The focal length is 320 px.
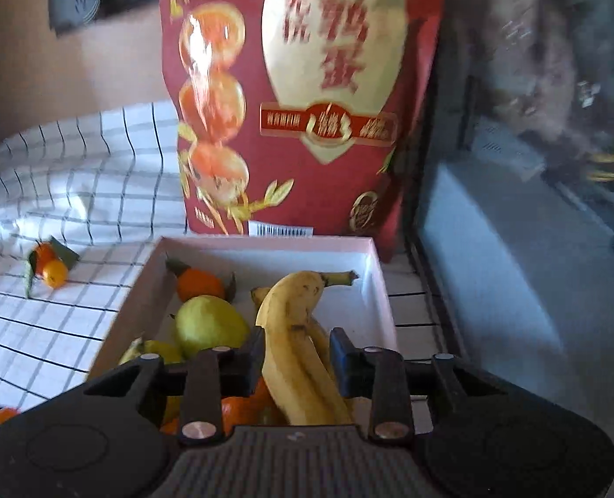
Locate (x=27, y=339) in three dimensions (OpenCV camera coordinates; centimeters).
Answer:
(-30.0, 9.7, 24.6)

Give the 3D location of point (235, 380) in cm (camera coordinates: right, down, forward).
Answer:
(-2.1, 3.8, 8.8)

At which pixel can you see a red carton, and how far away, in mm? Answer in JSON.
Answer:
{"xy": [301, 93], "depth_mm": 252}

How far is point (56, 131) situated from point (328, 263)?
1.555ft

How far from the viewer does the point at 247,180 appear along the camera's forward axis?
1.000ft

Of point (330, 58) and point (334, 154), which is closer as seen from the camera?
point (330, 58)

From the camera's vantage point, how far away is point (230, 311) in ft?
0.754

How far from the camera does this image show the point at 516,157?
0.947ft

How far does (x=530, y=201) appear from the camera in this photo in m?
0.237

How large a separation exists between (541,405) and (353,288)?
0.804ft

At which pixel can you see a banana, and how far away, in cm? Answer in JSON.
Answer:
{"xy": [296, 348], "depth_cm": 19.3}

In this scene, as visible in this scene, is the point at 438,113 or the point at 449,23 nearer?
the point at 449,23

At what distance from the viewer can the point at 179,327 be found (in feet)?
0.708

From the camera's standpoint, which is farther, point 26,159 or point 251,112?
point 26,159

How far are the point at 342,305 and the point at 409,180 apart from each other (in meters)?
0.144

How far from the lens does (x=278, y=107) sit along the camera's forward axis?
10.32 inches

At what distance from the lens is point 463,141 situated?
313 mm

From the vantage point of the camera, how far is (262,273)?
296 mm

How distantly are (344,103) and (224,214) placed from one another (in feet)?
0.554
